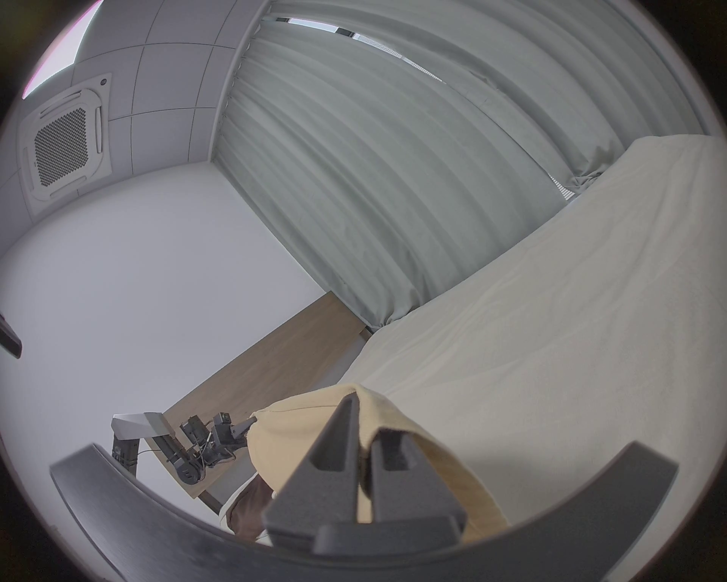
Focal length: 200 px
Input: Need depth of pixel (450, 194) from the camera. In cm, please. Answer in JSON.
Output: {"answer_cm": 82.9}
Input: How far away does pixel (234, 278) sit from the point where this was shot in cm? Answer in JSON.
Output: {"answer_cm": 121.5}
Input: Quick check: how far is pixel (265, 380) from pixel (295, 362) in cm? Answer in JSON.
Output: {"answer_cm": 20.4}
Input: Is pixel (295, 362) nearer than 300 cm to the camera or not? Answer in JSON.
Output: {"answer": true}
